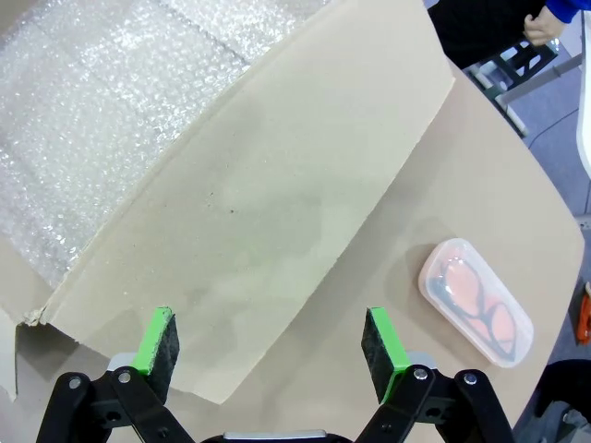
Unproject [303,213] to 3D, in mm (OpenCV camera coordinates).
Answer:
(4, -8, 197)

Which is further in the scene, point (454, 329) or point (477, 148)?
point (477, 148)

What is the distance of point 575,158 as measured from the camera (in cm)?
166.6

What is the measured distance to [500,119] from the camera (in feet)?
1.089

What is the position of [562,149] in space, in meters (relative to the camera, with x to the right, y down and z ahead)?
(1.729, -0.505, 1.629)

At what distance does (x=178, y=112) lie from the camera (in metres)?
0.230

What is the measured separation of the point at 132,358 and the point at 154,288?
5.9 cm

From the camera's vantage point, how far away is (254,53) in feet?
0.797

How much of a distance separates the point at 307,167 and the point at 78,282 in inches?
5.32

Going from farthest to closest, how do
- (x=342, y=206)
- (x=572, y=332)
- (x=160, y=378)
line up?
(x=572, y=332) → (x=342, y=206) → (x=160, y=378)

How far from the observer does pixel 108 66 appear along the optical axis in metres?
0.217

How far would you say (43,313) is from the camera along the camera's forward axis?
120 millimetres

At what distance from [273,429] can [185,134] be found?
22.6 centimetres

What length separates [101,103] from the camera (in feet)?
0.702

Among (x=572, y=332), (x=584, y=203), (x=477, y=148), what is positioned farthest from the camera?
(x=584, y=203)

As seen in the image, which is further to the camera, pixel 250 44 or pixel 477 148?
pixel 477 148

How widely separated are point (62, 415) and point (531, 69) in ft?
6.879

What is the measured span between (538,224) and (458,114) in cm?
17.1

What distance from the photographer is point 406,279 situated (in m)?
0.276

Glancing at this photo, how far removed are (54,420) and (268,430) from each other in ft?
0.685

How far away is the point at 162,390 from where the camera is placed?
0.099m

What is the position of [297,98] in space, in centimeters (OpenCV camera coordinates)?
(0.1, -7.1, 17.3)

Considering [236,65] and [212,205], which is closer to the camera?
[212,205]
